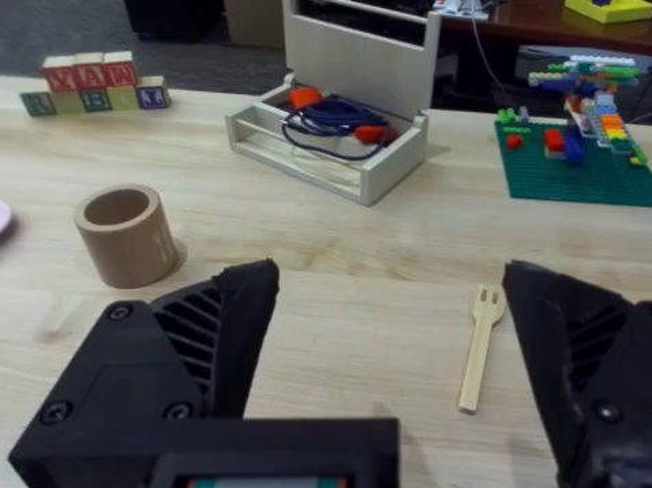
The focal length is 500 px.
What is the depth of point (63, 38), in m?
3.072
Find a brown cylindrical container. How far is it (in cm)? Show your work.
Pixel: (126, 236)
Edges: (107, 189), (151, 283)
Size in the image = √((151 − 107)² + (283 − 189)²) = 104 px
Real size ≈ 8.0 cm
Distance = focal length × real size / size in the image = 500 × 8.0 / 104 = 38.5 cm
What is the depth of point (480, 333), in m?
0.358
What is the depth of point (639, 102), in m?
2.429
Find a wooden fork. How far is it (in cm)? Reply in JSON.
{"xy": [478, 344], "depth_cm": 35.1}
